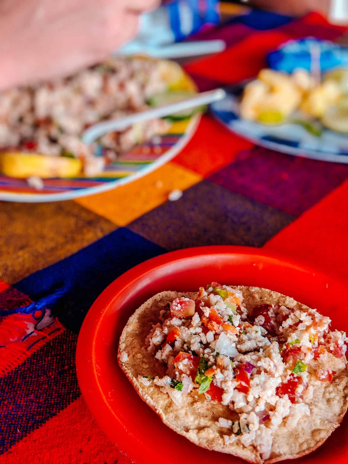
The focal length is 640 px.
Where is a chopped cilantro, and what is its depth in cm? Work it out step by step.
Position in the image: (201, 376)
Endpoints: (201, 356), (203, 392)
Span in the image = sqrt((203 - 201)^2 + (392 - 356)^2) = 36 px
Real span ≈ 1.8 cm
Distance from the camera = focal length * real span / span in the image = 640 * 1.8 / 36 = 32.0 cm
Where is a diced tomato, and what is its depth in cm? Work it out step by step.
Position in the image: (266, 317)
Endpoints: (257, 305), (273, 334)
Span in the image = sqrt((273 - 257)^2 + (334 - 305)^2) = 33 px
Real span ≈ 1.8 cm
Distance from the camera = focal length * real span / span in the image = 640 * 1.8 / 33 = 34.9 cm
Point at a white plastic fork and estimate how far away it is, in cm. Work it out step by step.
Position in the image: (150, 115)
Endpoints: (82, 136), (224, 91)
Span in the image = sqrt((224 - 82)^2 + (136 - 91)^2) = 149 px
Real span ≈ 11.8 cm
Distance from the camera = focal length * real span / span in the image = 640 * 11.8 / 149 = 50.7 cm
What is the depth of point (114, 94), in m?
0.546
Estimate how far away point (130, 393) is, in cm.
32.3
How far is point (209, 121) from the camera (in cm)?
55.7
